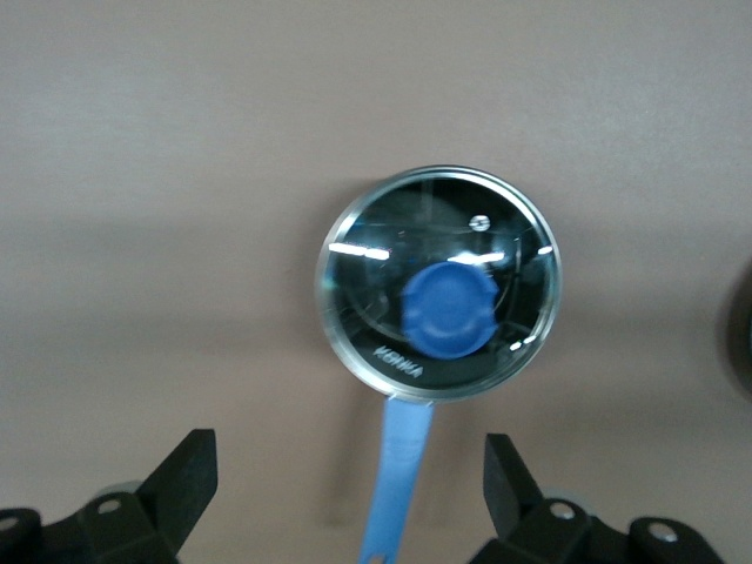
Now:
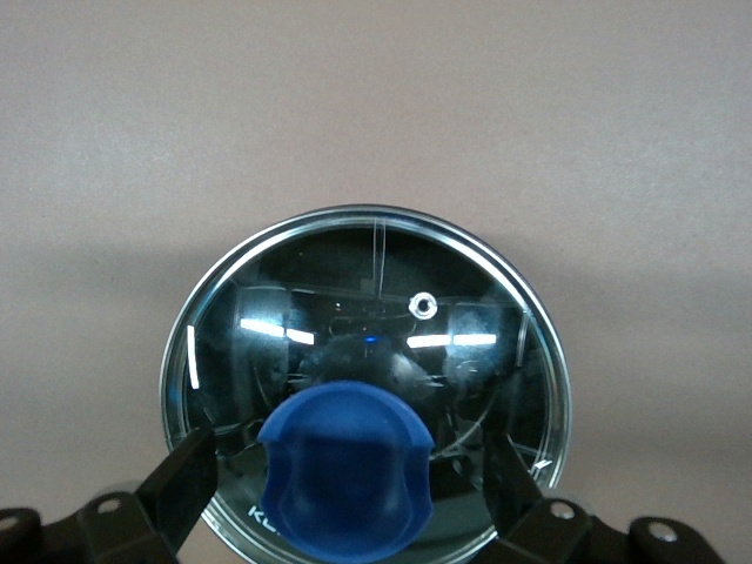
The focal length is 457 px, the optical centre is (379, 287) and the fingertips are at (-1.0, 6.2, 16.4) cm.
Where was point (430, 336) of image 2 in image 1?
[481, 243]
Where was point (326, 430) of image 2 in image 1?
[440, 287]
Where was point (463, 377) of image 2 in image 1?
[502, 264]
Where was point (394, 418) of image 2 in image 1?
[475, 279]
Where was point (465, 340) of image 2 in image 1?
[502, 243]
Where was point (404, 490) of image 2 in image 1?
[478, 318]
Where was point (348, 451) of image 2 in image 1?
[451, 298]
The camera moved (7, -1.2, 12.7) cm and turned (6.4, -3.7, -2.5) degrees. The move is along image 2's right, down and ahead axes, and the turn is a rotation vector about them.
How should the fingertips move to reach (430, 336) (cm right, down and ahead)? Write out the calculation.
Same point in image 1: (481, 243)
Lens distortion: small
Without the rotation = (481, 243) rotated by (-6.4, 3.7, 2.5) degrees = (513, 299)
Disparity in x = 513 − 430 = 83 px
Pixels from centre = 513 − 379 = 134 px
Depth = (focal length × move right − pixels from centre × move ahead) ÷ disparity = (457 × 7 − 134 × 12.7) ÷ 83 = (3199 − 1701.8) ÷ 83 = 1497.2 ÷ 83 = 18.0 cm
Right of the camera = (x − centre x) × depth ÷ focal length = (430 − 379) × 18.0 ÷ 457 = 2.0 cm
Down from the camera = (y − centre y) × depth ÷ focal length = (336 − 287) × 18.0 ÷ 457 = 1.9 cm
From the fingertips = (right, down, depth) − fingertips = (2.0, 1.9, 18.0) − (-1.0, 6.2, 16.4) = (3.0, -4.3, 1.6) cm
If I closed now, would that point be between the fingertips? no
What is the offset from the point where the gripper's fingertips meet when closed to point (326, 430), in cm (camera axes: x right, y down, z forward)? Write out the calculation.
Same point in image 1: (440, 287)
Lens distortion: small
Without the rotation = (440, 287) rotated by (-6.4, 3.7, 2.5) degrees = (470, 342)
Disparity in x = 470 − 326 = 144 px
Pixels from centre = 470 − 379 = 91 px
Depth = (focal length × move right − pixels from centre × move ahead) ÷ disparity = (457 × 7 − 91 × 12.7) ÷ 144 = (3199 − 1155.7) ÷ 144 = 2043.3 ÷ 144 = 14.2 cm
Right of the camera = (x − centre x) × depth ÷ focal length = (326 − 379) × 14.2 ÷ 457 = -1.6 cm
Down from the camera = (y − centre y) × depth ÷ focal length = (430 − 287) × 14.2 ÷ 457 = 4.4 cm
From the fingertips = (right, down, depth) − fingertips = (-1.6, 4.4, 14.2) − (-1.0, 6.2, 16.4) = (-0.6, -1.8, -2.2) cm
If I closed now, would that point be between the fingertips? no
